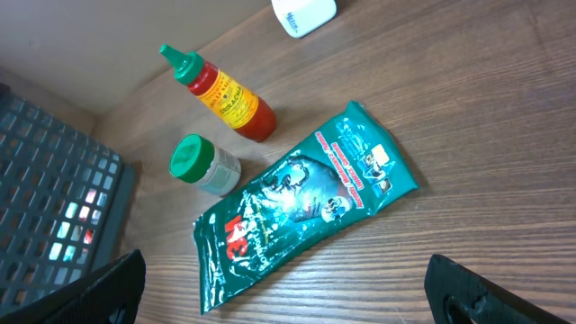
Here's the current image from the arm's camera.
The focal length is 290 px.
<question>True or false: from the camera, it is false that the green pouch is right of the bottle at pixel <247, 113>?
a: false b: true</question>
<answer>a</answer>
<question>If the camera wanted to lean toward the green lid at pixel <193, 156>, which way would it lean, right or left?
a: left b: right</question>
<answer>a</answer>
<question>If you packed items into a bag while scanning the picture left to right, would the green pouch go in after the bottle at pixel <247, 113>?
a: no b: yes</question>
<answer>b</answer>
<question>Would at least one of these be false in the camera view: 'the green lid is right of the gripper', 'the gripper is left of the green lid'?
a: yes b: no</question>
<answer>a</answer>
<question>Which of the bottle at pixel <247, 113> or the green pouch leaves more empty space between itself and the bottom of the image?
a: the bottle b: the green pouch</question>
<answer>a</answer>
